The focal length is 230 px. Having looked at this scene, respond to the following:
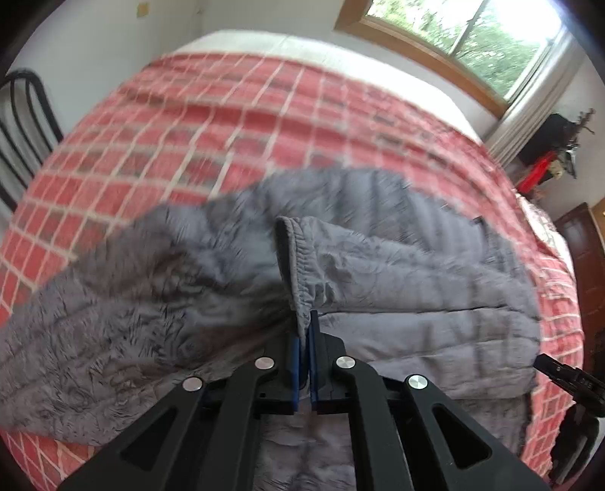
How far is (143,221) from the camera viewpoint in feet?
0.514

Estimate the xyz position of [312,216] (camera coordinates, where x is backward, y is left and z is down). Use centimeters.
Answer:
(-20.7, -0.9, -2.6)

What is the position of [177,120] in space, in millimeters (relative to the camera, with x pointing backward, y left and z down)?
(-258, 172, -176)

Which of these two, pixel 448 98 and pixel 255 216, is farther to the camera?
pixel 448 98

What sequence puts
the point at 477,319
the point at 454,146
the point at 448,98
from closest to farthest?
the point at 477,319
the point at 454,146
the point at 448,98

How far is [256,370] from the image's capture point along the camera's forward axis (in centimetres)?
6.8

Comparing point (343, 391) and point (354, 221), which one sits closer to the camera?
point (343, 391)

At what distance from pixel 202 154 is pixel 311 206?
0.141 meters

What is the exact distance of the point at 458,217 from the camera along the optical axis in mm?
281

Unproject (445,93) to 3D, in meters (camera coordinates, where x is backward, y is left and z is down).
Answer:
(-1.209, -1.041, -1.137)

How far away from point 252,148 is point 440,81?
174.4 cm

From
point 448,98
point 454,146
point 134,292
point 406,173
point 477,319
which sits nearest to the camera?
point 134,292

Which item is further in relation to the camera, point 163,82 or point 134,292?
point 163,82

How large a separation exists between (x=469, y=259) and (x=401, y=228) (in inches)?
4.61

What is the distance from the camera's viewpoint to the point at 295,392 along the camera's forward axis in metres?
0.064

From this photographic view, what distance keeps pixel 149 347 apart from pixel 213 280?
0.225 ft

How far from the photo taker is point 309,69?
0.419 metres

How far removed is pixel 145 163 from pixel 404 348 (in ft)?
1.036

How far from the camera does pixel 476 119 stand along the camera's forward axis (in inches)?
50.50

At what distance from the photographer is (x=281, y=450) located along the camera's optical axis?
0.113 metres

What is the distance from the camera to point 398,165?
0.988 ft

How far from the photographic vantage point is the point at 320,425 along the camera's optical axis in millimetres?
128

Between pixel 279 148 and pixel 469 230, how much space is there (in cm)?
28.2
